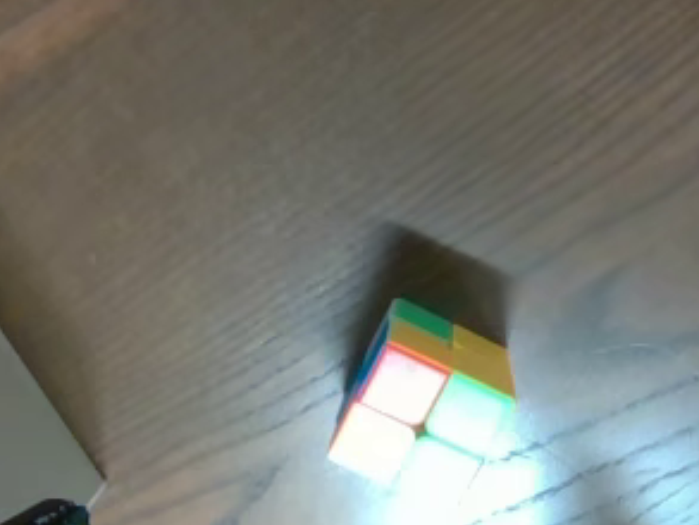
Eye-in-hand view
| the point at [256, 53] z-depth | 29cm |
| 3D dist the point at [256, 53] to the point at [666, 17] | 15cm |
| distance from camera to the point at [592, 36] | 27cm |
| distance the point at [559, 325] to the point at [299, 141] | 12cm |
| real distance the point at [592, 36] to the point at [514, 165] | 5cm |
